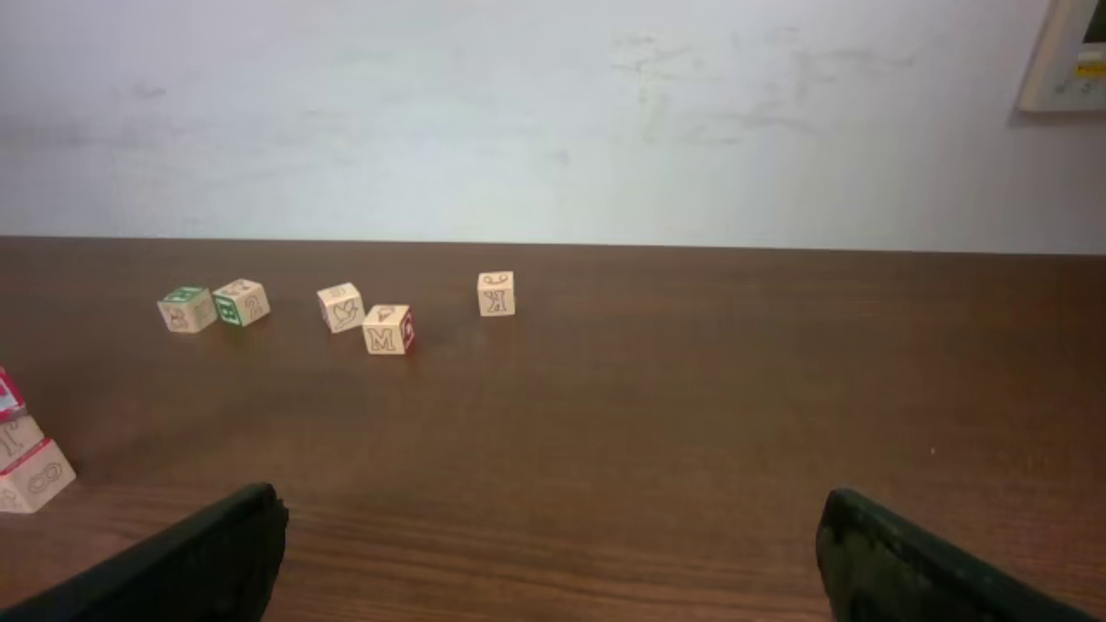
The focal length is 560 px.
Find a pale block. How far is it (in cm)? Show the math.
Position in the image: (239, 296)
Endpoints: (218, 314), (263, 291)
Size in the image = sqrt((263 - 218)**2 + (314 - 291)**2) = 51 px
Physical size ~ 4.4 cm
Distance from the camera = focal length * physical size / size in the image = 560 * 4.4 / 51 = 48.3 cm
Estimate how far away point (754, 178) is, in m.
0.569
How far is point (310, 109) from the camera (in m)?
0.598
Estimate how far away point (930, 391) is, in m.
0.385
